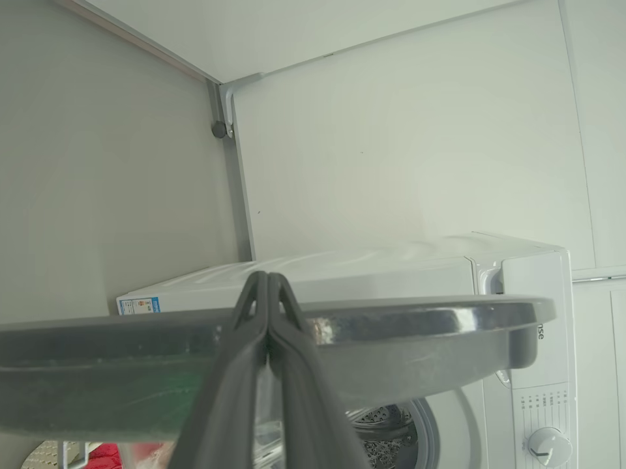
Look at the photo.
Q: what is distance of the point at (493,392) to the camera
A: The scene depth at the point at (493,392) is 0.439 m.
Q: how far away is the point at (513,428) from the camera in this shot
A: In this image, the depth of the point at (513,428) is roughly 0.439 m.
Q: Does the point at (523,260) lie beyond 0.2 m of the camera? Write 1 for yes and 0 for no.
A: 1
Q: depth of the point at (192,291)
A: Seen from the camera, the point at (192,291) lies at a depth of 0.516 m.
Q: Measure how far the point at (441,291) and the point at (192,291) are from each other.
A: Measured point to point, the point at (441,291) and the point at (192,291) are 0.371 m apart.
